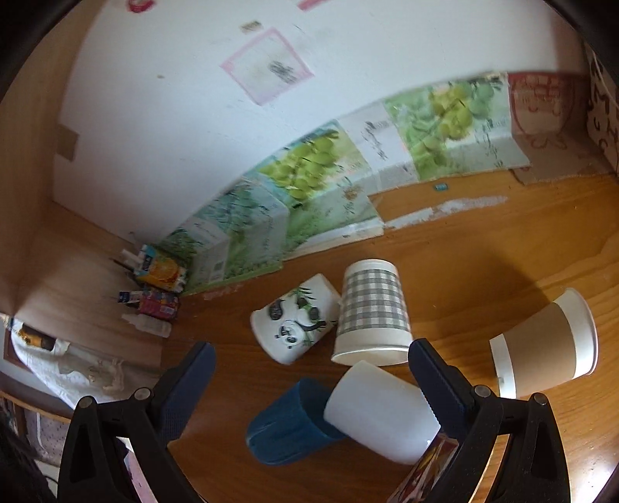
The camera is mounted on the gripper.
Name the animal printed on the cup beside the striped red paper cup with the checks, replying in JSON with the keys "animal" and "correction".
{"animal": "panda", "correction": "The checked cup is grey and white, not striped red."}
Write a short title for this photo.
Cups on a Wooden Table
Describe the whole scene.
Two dark gripper fingers reach in over a wooden surface where several cups are standing or lying on their sides. Behind them, a strip of printed sheets with green fruit pictures runs along the bottom of a white wall. Some small bottles or containers sit off to the left.
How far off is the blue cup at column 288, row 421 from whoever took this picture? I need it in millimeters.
182 millimetres
